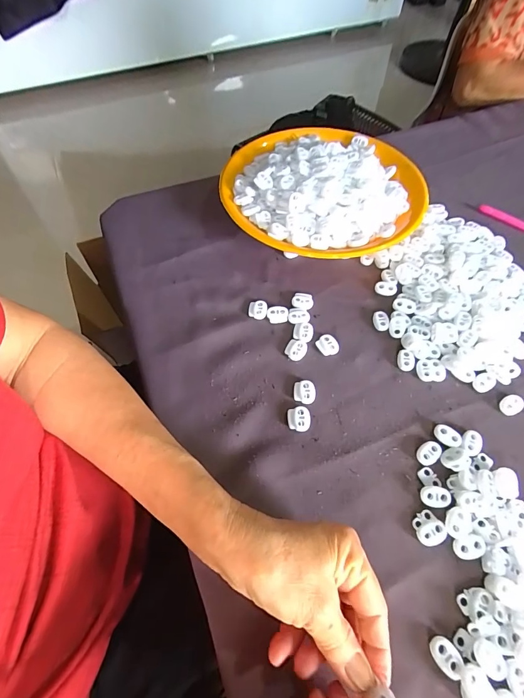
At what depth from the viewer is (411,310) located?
36.4 cm

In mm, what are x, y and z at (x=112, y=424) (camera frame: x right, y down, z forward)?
(-100, 50, 235)

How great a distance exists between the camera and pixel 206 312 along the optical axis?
0.369 meters

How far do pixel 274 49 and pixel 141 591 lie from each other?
2779mm

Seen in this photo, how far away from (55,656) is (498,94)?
971 millimetres

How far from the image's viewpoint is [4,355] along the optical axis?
0.242 m

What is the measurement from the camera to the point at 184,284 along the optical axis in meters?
0.387

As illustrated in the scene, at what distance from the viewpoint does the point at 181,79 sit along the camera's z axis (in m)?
2.010

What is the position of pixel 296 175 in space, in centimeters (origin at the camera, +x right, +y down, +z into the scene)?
(3.9, -20.0, 40.4)

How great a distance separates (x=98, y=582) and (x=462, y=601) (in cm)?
26.8

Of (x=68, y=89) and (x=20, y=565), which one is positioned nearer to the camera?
(x=20, y=565)

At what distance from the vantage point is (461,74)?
0.654 metres

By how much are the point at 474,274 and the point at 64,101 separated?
2.362 m

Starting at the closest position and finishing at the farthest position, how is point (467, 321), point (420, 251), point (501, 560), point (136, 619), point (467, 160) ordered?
point (501, 560) → point (136, 619) → point (467, 321) → point (420, 251) → point (467, 160)

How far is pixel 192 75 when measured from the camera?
6.605 ft

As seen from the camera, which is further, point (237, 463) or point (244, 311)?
point (244, 311)

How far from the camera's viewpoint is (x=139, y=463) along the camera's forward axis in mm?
227

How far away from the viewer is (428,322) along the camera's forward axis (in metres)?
0.357

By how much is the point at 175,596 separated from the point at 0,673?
12.6cm

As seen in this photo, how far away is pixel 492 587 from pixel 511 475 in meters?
0.083

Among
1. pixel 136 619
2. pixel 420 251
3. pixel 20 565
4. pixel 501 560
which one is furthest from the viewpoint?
pixel 420 251

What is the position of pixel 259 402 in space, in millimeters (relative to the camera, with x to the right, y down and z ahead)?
(-2, 48, 317)
